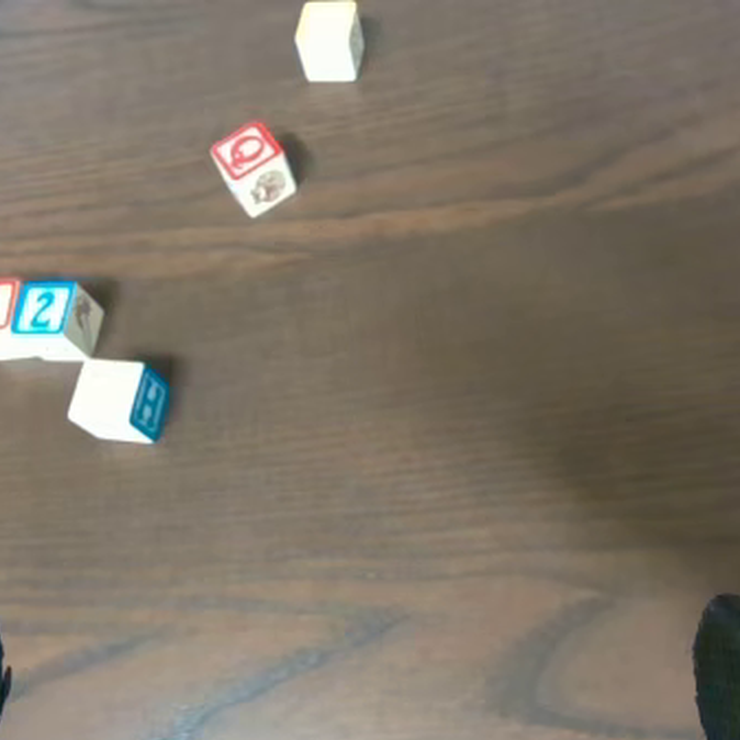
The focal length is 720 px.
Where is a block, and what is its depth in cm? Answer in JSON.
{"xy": [117, 409], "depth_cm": 31.6}
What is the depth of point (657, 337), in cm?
31.3
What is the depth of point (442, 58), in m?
0.400
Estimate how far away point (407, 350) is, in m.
0.334
